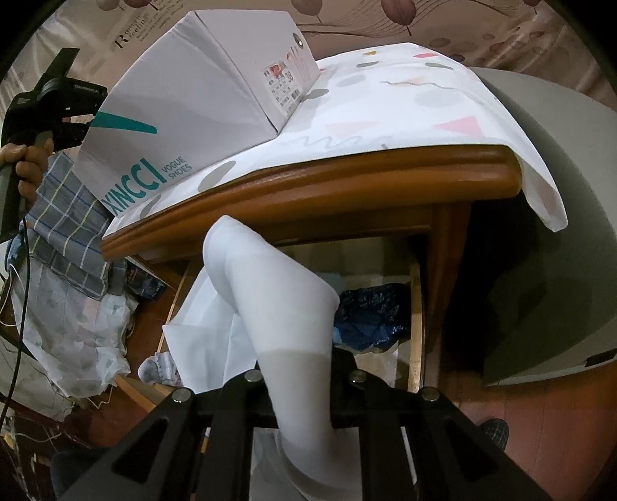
camera to the spot at pixel [338, 126] distance pls
[centimetres] Tell me briefly.
Approximately 11.6 centimetres.
Which is closer to where the photo was taken from, the rounded brown wood bench seen at [347, 192] or the spot at pixel [211, 200]? Tell me briefly.
the rounded brown wood bench seen at [347, 192]
What is the Euclidean distance between the rounded brown wood bench seen at [347, 192] and the spot at pixel [127, 126] (centimetres)? Tell me briefly.
roughly 18.9 centimetres
Depth ordering question: the spot at pixel [259, 295] in front of the spot at pixel [127, 126] relative to the camera? Return a boolean.
true
For this image, is the spot at pixel [440, 210] less than 6.3 centimetres away from the camera? Return a boolean.
false
Would you say the spot at pixel [237, 195] lies more than 8 centimetres from where the camera is? Return a boolean.
true
how far the spot at pixel [338, 126] from the spot at pixel [211, 200]
[centimetres] Tell me briefly.
roughly 8.9 centimetres
